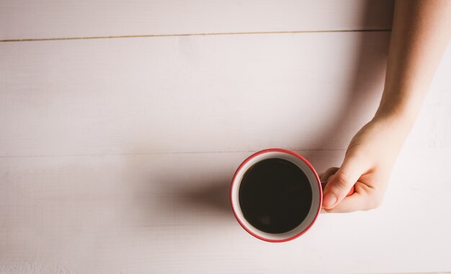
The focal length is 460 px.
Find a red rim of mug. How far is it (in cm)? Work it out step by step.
Position in the image: (317, 181)
Endpoints: (271, 148), (282, 241)
Apparent span = √((282 − 271)² + (241 − 148)²) = 94 px
Real span ≈ 8.5 cm
Depth = focal length × real span ÷ apparent span = 460 × 8.5 ÷ 94 = 41.6 cm
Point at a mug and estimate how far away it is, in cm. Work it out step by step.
Position in the image: (310, 180)
Endpoints: (231, 183), (351, 194)
Apparent span = √((351 − 231)² + (194 − 183)²) = 121 px
Real span ≈ 11.0 cm
Depth = focal length × real span ÷ apparent span = 460 × 11.0 ÷ 121 = 41.8 cm
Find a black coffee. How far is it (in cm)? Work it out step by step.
Position in the image: (274, 195)
Endpoints: (267, 159), (282, 232)
Apparent span = √((282 − 267)² + (232 − 159)²) = 75 px
Real span ≈ 7.1 cm
Depth = focal length × real span ÷ apparent span = 460 × 7.1 ÷ 75 = 43.5 cm
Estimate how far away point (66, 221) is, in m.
0.49
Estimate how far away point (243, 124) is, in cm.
49.7
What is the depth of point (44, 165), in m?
0.50
